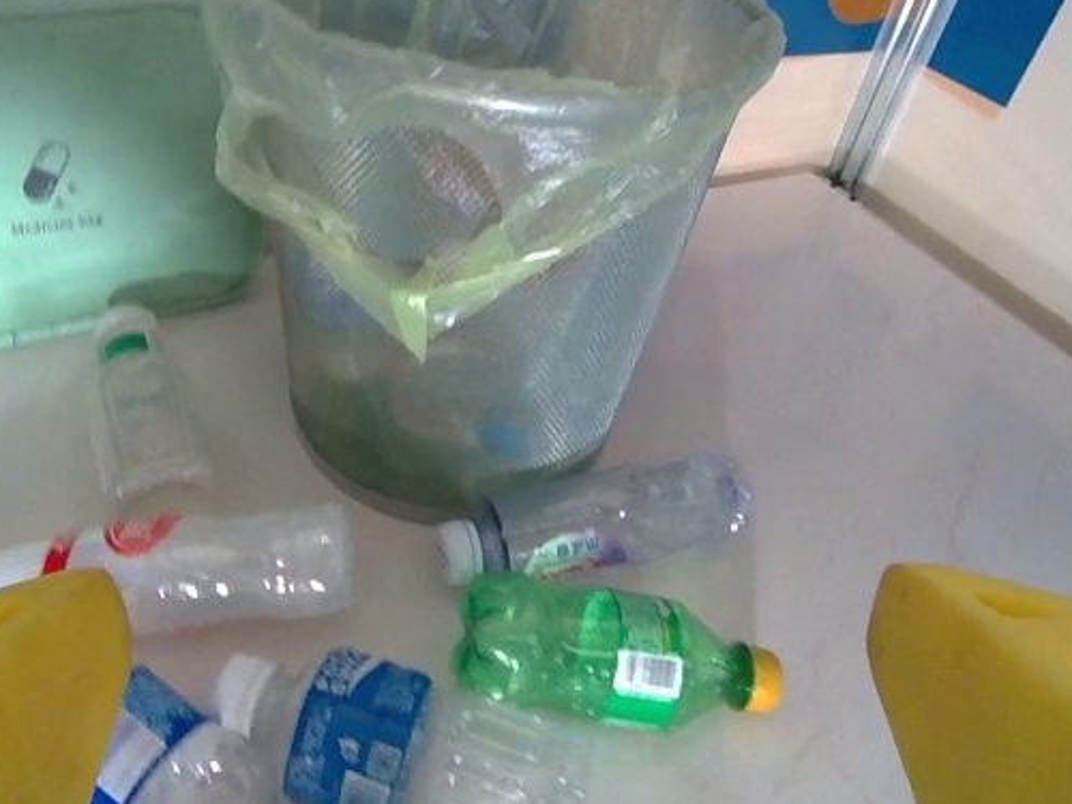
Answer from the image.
A person faces the camera. To push the yellow cap at [766, 695] toward the blue label at [361, 721], which way should they slide it, their right or left?
a: left b: right
Answer: b
Which side of the green bottle at [599, 652] is the blue label at [361, 721] on, left or right?
a: right b: left
Answer: b
If the goal is to get the yellow cap at [766, 695] farther from the photo's vertical midline, should I tap its right or left side?
a: right b: left
Answer: b
